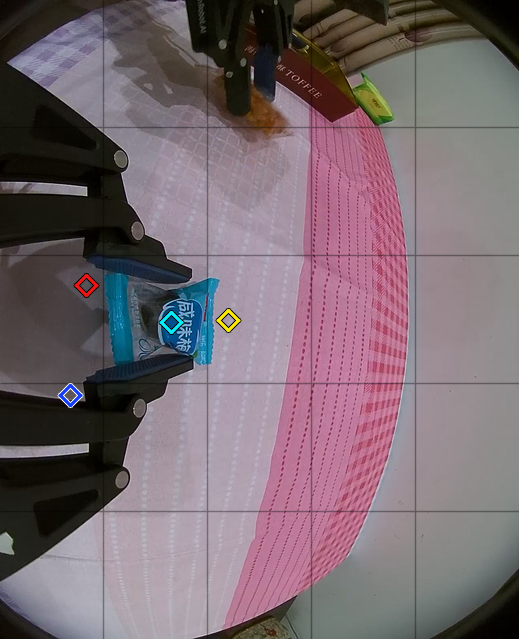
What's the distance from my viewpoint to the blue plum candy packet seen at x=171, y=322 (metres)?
0.100
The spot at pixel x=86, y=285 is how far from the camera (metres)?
0.099
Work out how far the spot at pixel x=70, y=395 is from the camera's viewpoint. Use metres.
0.091
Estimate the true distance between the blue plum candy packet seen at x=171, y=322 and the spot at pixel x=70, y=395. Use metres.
0.064
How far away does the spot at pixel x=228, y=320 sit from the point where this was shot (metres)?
0.148
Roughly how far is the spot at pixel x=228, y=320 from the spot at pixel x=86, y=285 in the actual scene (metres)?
0.084
